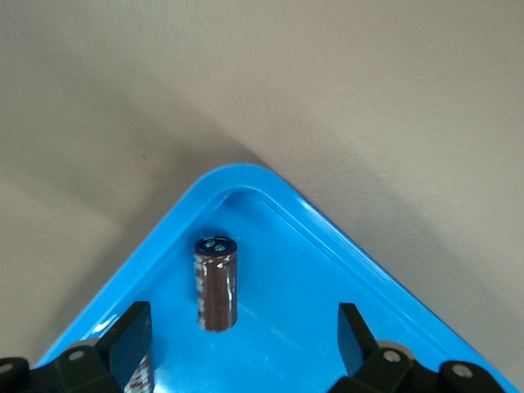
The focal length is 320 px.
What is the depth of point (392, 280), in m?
0.213
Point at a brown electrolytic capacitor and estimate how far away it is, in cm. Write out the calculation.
Pixel: (216, 283)
Edge pixels: (215, 237), (215, 332)
Span in the image = 332 - 237 = 95 px
Actual span: about 6.5 cm
Depth = focal length * actual span / span in the image = 320 * 6.5 / 95 = 21.9 cm
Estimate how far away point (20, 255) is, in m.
0.232
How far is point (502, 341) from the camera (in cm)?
26.9
